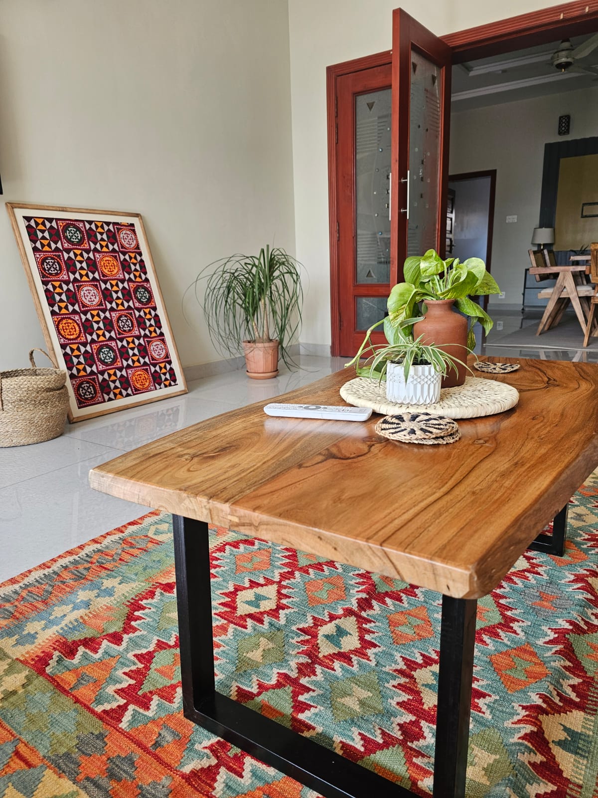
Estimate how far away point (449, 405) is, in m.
1.055
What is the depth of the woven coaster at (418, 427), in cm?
87.4
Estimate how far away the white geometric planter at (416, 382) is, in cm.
100.8
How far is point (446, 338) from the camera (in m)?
1.106
